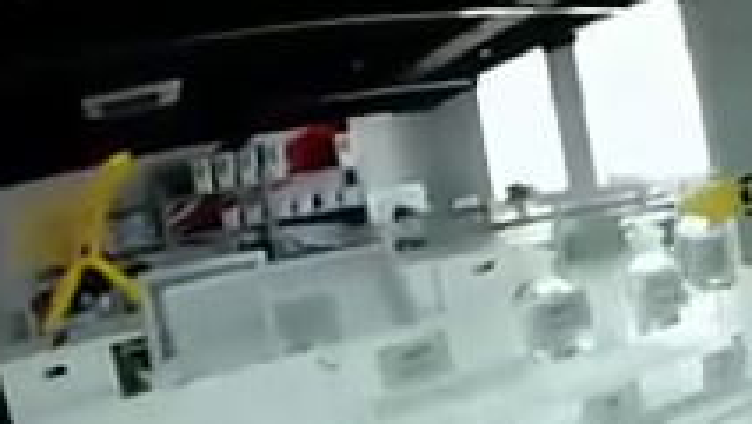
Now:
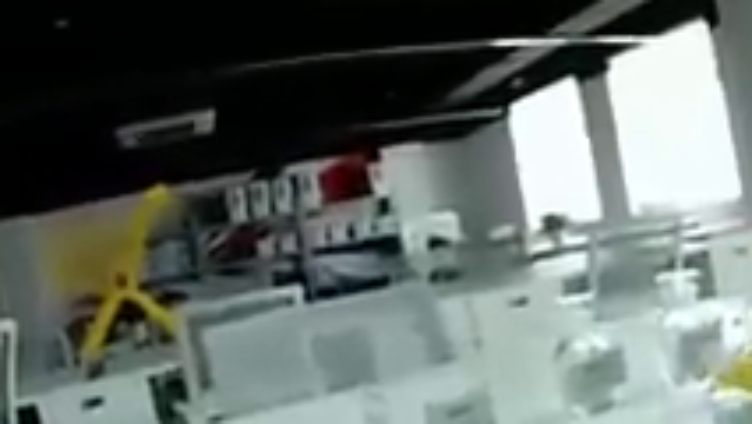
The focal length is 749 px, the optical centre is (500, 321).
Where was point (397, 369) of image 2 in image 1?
[360, 331]
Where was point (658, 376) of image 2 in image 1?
[623, 326]
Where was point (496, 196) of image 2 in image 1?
[462, 167]
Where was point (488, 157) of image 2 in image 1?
[455, 128]
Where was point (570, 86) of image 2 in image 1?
[537, 57]
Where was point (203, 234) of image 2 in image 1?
[168, 206]
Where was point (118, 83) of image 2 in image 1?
[82, 52]
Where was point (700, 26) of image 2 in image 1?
out of view
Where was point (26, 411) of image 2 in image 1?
out of view
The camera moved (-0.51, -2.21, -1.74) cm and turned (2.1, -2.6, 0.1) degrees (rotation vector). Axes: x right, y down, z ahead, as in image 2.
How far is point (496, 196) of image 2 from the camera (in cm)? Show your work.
Match in image 1: (462, 167)
Lens distortion: small
Without the rotation = (462, 167) rotated by (-2.1, 2.6, -0.1) degrees = (496, 196)
Parallax in x = 496 − 496 = 0 px, too small to triangulate
Depth ≈ 597.5 cm
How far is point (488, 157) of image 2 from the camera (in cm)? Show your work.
Match in image 1: (455, 128)
Lens distortion: small
Without the rotation = (455, 128) rotated by (-2.1, 2.6, -0.1) degrees = (489, 157)
Parallax in x = 489 − 488 = 1 px, too small to triangulate
Depth ≈ 600.1 cm
